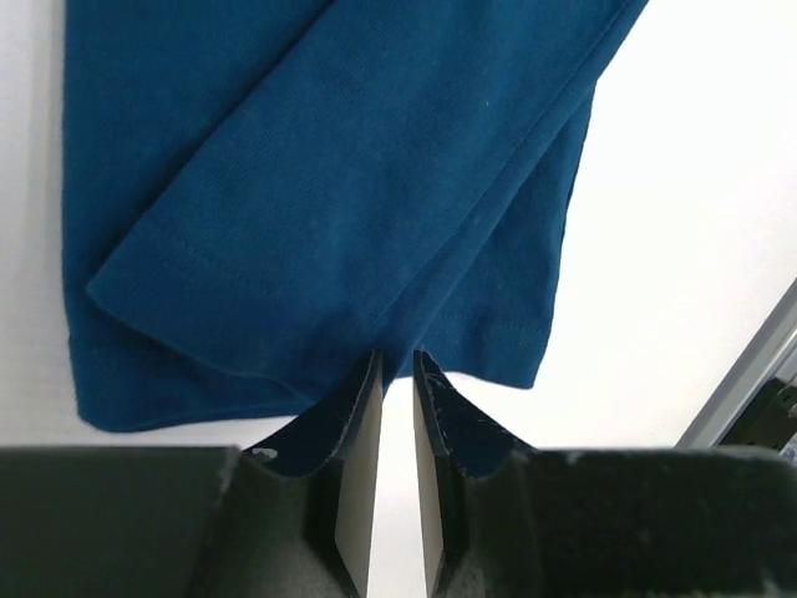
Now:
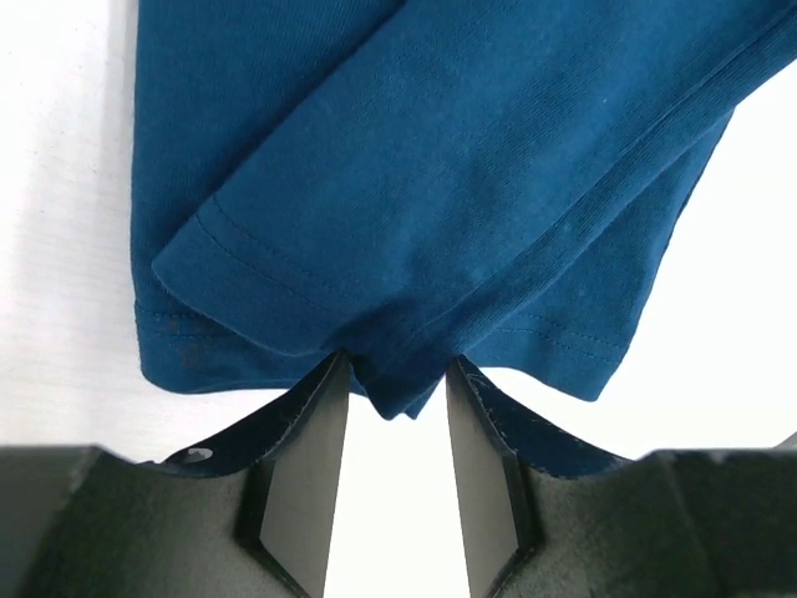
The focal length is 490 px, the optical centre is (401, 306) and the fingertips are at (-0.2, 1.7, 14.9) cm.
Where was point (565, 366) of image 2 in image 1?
[499, 358]
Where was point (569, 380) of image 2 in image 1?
[504, 371]
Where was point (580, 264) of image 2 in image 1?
[494, 258]
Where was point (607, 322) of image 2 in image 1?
[527, 309]
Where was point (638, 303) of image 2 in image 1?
[550, 286]
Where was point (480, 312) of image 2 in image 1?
[412, 310]
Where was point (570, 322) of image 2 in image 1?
[496, 314]
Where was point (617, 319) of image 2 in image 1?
[535, 305]
